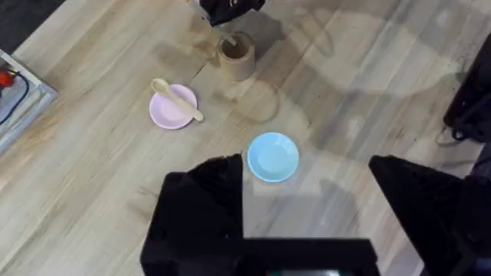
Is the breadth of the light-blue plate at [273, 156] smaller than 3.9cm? nope
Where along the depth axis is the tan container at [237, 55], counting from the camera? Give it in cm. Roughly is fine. About 47cm.
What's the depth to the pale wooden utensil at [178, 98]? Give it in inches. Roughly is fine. About 18in.
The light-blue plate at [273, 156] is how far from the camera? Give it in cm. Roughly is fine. The camera is 44cm from the light-blue plate at [273, 156].
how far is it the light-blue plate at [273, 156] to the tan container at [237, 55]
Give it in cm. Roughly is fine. I'd say 18cm.
